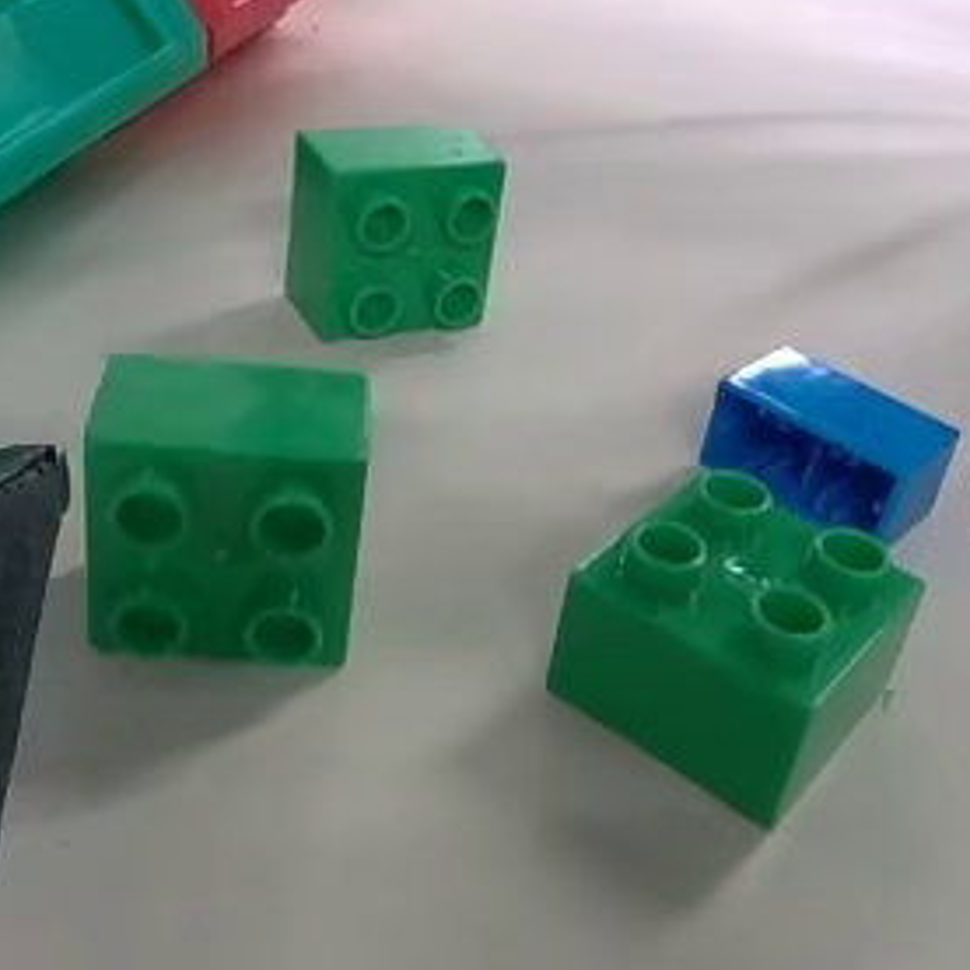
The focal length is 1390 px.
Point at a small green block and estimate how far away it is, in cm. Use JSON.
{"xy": [390, 236], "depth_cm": 23.2}
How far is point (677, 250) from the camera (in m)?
0.286
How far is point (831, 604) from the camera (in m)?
0.163
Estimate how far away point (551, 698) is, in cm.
17.2
